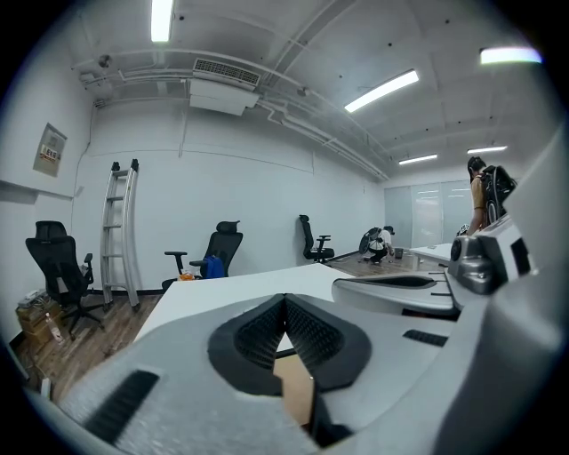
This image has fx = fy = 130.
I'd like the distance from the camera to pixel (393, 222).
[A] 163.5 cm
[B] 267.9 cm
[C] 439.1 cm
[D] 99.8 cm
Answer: [C] 439.1 cm
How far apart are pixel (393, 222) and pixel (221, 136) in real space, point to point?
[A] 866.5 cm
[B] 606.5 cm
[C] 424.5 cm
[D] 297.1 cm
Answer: [B] 606.5 cm
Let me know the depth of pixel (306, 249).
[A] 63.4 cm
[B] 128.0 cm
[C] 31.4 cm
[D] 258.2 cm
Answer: [D] 258.2 cm
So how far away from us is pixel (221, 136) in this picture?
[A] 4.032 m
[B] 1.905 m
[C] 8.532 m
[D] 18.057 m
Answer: [B] 1.905 m
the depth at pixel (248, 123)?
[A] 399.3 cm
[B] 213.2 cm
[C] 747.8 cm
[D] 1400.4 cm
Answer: [B] 213.2 cm
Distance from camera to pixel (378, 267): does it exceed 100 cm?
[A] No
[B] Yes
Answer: [B] Yes
